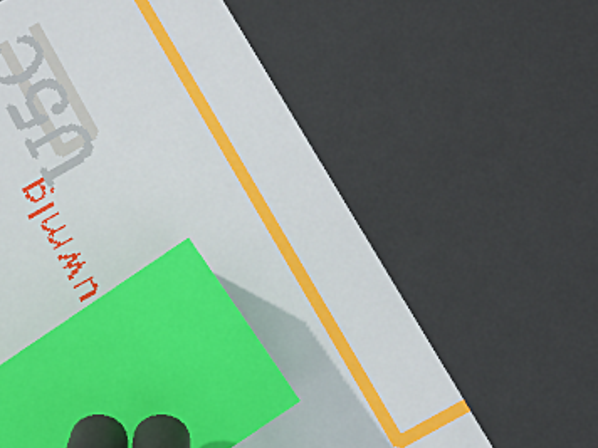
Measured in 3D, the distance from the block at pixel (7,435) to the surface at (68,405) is 15 millimetres.
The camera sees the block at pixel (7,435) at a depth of 143 millimetres.
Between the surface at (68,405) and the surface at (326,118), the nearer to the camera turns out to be the surface at (68,405).
